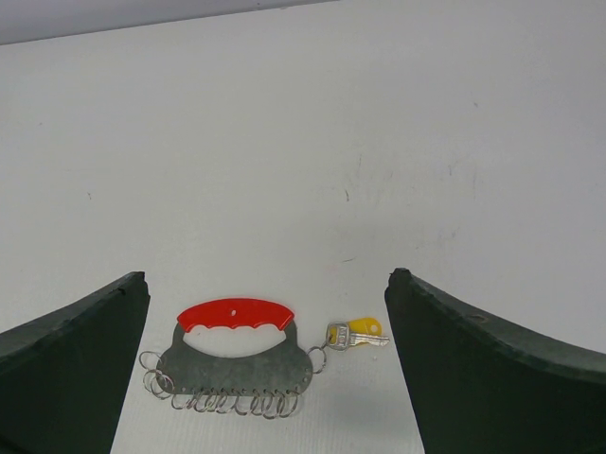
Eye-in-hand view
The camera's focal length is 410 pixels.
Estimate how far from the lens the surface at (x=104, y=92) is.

Around 572 mm.

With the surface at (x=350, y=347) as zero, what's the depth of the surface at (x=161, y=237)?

Around 84 mm.

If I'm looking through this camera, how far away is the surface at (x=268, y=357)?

Around 378 mm.

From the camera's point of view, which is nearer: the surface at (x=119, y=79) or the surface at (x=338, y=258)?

The surface at (x=338, y=258).

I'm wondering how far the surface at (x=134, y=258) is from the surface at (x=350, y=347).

Around 256 mm.

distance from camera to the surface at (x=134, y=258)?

Around 448 mm.

